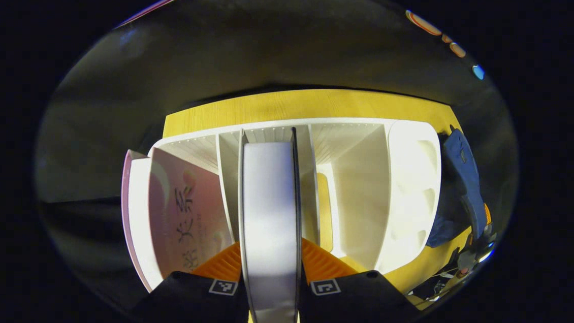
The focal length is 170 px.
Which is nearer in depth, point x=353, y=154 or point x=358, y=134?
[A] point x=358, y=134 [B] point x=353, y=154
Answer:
A
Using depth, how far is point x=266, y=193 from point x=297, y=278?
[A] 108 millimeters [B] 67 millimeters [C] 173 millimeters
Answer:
B
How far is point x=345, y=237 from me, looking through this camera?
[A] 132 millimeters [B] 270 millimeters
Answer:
B
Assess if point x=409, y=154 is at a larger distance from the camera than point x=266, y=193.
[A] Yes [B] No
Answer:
A
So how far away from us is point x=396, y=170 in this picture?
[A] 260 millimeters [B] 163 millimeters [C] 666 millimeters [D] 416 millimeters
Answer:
B
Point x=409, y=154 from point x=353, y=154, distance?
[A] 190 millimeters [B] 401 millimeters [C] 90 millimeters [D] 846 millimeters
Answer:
C
